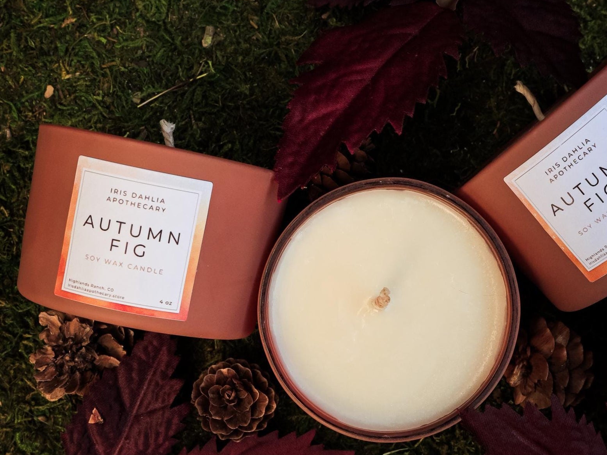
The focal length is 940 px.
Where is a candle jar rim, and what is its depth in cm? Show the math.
Pixel: (509, 324)
Edge pixels: (324, 424), (456, 196)
Apparent size = sqrt((456 - 324)^2 + (424 - 196)^2) = 263 px
True size ≈ 7.6 cm
Distance = focal length * true size / apparent size = 940 * 7.6 / 263 = 27.2 cm
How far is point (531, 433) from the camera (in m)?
0.28
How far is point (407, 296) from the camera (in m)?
0.27
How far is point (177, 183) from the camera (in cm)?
26.0
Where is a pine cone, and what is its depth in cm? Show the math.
Pixel: (75, 352)
Edge pixels: (34, 373), (128, 327)
Apparent size = sqrt((128 - 34)^2 + (373 - 327)^2) = 105 px
True size ≈ 3.3 cm
Distance = focal length * true size / apparent size = 940 * 3.3 / 105 = 29.5 cm
